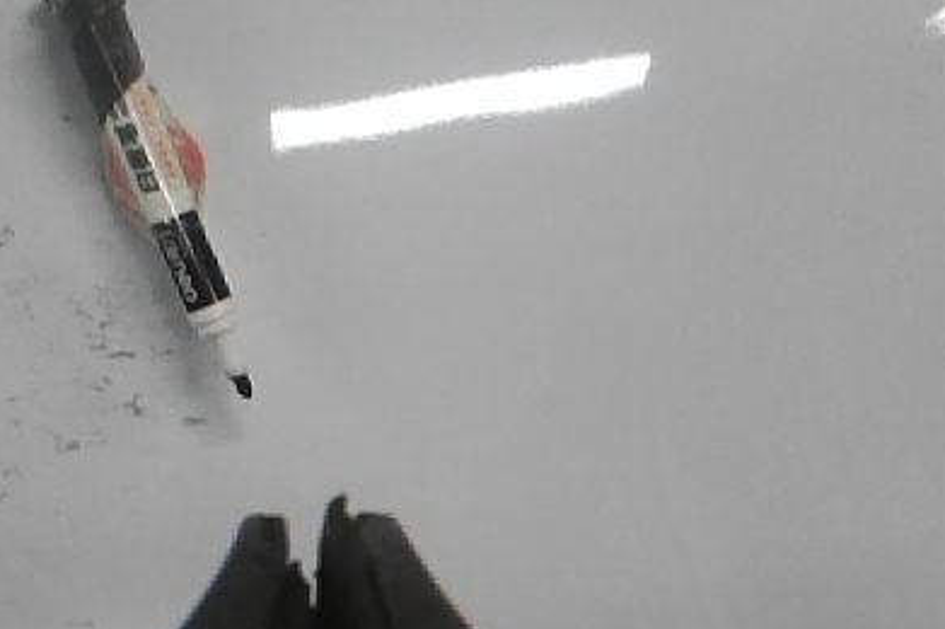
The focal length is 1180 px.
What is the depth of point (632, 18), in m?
0.38
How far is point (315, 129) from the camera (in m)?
0.37
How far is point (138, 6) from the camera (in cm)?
36.3
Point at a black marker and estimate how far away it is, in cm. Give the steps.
Location: (155, 160)
Endpoints: (113, 186), (199, 154)
Size in the image = sqrt((199 - 113)**2 + (186 - 154)**2) = 92 px
Actual size ~ 2.7 cm
Distance from the camera = focal length * actual size / size in the image = 1180 * 2.7 / 92 = 34.6 cm
